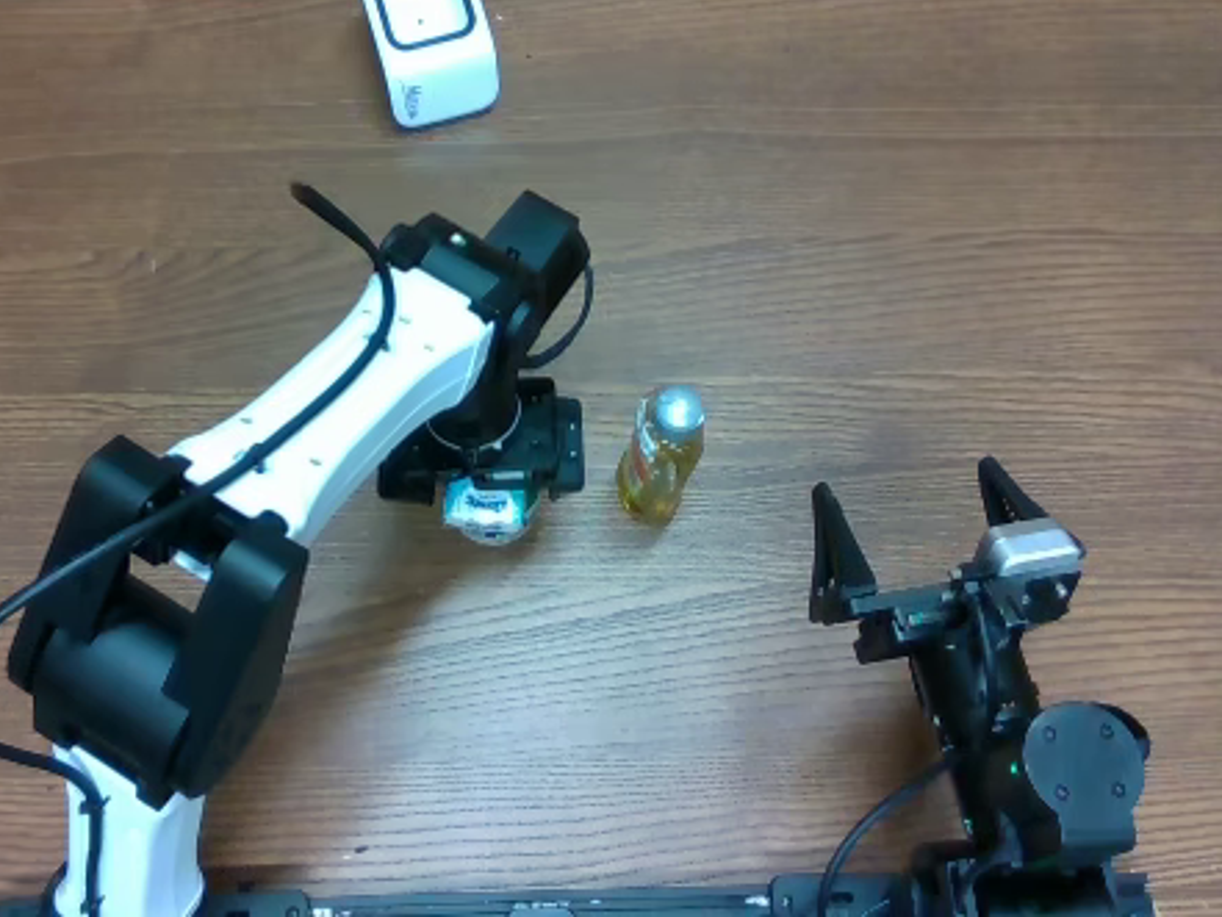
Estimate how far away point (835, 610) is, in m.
0.694
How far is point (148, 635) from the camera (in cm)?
49.8
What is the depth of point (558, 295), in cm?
72.9
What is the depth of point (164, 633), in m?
0.501
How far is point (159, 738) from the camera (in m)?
0.486
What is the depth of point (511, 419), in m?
0.752
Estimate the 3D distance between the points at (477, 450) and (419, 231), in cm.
17.2
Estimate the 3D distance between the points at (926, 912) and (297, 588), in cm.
43.4
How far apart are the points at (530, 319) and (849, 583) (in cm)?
23.1
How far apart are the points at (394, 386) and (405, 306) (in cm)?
5.1
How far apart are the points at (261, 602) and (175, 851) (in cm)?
23.3
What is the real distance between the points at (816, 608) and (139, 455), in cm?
42.1
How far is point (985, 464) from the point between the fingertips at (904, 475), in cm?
4.8
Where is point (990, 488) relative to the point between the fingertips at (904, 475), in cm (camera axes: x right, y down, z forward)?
5.1, 0.8, 0.0
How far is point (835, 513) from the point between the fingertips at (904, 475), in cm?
5.8
